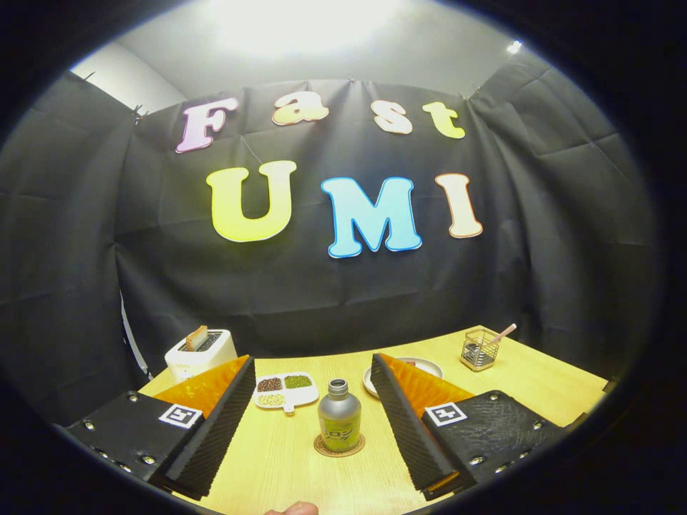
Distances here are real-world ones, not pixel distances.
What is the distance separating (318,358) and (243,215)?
0.580m

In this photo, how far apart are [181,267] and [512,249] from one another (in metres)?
1.320

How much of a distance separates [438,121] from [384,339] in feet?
3.732

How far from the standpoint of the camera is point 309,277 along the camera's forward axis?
73.6 centimetres

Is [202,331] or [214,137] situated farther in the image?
[214,137]

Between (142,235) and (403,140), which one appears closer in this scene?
(142,235)

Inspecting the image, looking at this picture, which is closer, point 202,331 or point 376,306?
point 202,331

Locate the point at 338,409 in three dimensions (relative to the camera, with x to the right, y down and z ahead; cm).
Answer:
(0.0, 21.5, 23.3)

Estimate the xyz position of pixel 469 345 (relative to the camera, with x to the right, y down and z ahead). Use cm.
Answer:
(37.7, 28.7, 57.1)

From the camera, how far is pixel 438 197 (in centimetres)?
84.1

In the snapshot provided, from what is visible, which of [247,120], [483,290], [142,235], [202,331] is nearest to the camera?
[202,331]

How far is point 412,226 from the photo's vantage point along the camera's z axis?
0.813 metres

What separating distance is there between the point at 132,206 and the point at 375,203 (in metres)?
0.937

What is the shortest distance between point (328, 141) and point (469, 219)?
659 millimetres

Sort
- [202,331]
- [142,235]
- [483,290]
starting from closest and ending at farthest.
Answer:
[202,331], [142,235], [483,290]

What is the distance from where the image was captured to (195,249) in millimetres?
666

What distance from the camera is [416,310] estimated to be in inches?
31.62

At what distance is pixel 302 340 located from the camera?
0.721 metres

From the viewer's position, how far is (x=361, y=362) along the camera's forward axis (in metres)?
0.621

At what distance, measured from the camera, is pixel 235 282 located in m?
0.690

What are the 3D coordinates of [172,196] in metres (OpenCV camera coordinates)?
(-0.608, -0.266, 0.656)

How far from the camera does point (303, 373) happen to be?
0.550m

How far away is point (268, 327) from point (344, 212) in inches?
19.81
